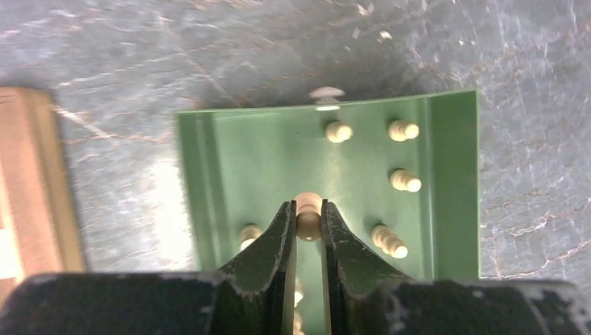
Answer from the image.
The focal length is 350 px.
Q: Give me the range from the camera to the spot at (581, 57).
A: 11.2 inches
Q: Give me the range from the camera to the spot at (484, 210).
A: 11.4 inches
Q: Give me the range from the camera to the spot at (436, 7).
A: 10.4 inches
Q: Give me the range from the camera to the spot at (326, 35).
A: 10.1 inches
